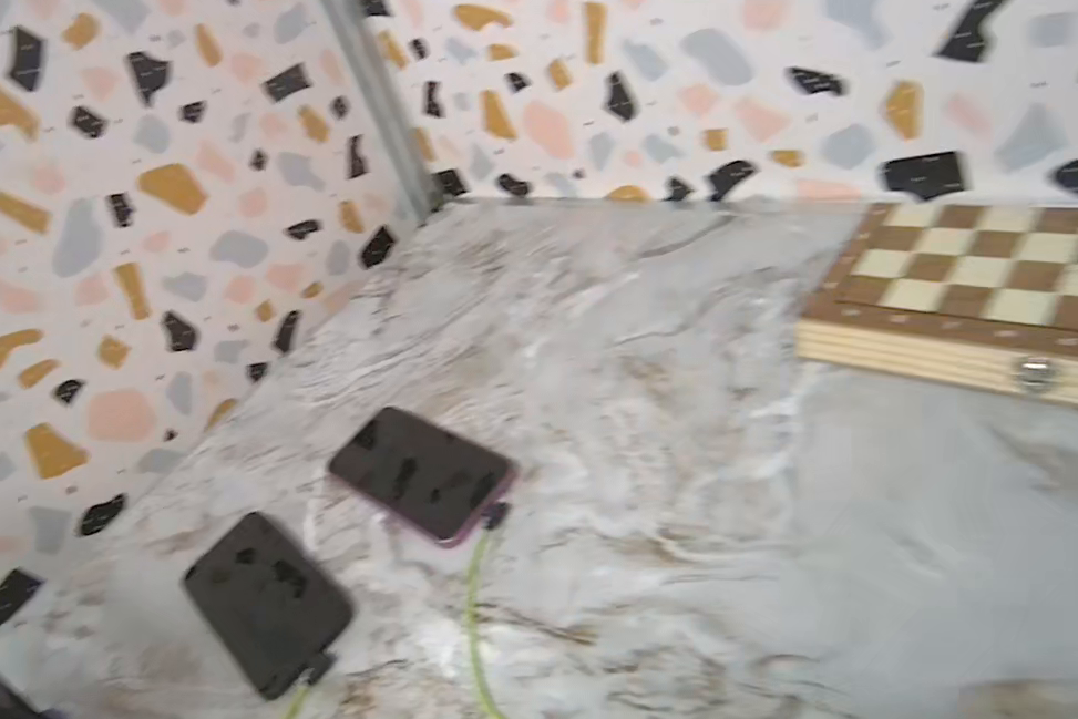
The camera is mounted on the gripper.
The phone at pixel [433, 478] is roughly 7 centimeters across.
